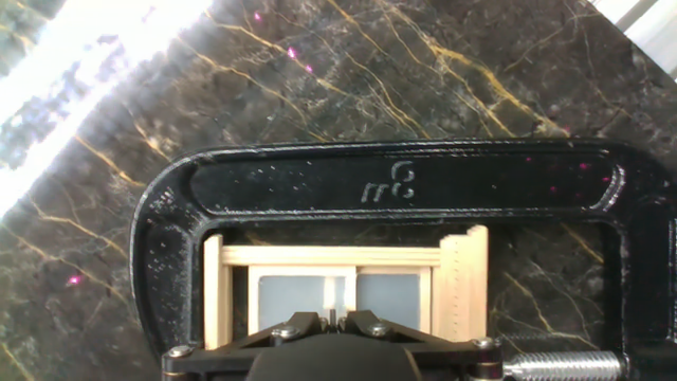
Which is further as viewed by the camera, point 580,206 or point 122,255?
point 122,255

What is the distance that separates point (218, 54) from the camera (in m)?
0.267

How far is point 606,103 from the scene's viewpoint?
0.262 metres

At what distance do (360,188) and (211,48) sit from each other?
0.114 metres

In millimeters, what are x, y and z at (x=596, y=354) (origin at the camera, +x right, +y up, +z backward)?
(136, -90, -257)

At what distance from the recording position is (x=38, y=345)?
277 mm

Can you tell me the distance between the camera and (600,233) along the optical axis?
0.866ft

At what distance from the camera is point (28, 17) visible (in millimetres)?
269

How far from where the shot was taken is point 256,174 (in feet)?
0.841

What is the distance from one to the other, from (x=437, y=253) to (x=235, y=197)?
112mm

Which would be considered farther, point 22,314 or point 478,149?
point 22,314

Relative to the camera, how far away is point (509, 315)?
26.9 cm

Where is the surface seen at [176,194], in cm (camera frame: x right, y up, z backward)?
(-8.8, -0.4, -25.6)

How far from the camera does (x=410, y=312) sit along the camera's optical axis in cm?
26.6

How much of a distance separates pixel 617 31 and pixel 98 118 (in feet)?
0.951

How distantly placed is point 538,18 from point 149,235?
241 mm

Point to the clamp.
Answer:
[391,185]
